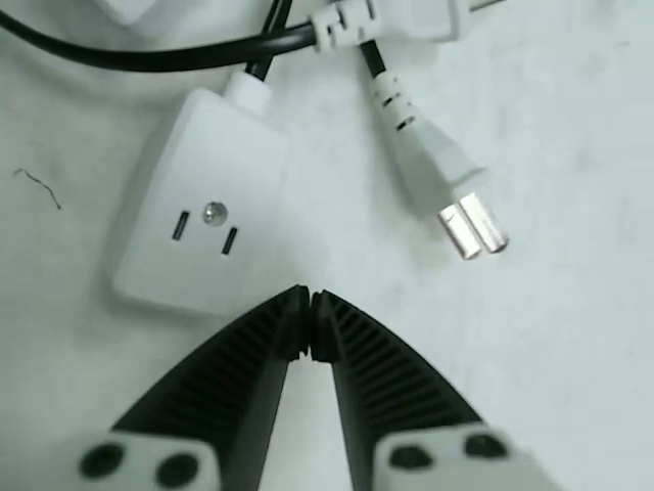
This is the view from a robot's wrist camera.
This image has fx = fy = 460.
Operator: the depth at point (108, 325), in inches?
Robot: 5.1 inches
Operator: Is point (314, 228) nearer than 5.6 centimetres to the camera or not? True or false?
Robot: false
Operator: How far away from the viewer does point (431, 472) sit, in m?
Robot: 0.068 metres
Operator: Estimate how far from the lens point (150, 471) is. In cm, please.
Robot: 6.7 centimetres
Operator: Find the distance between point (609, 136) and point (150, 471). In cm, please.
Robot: 14.2 centimetres
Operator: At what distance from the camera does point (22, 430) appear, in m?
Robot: 0.130 metres
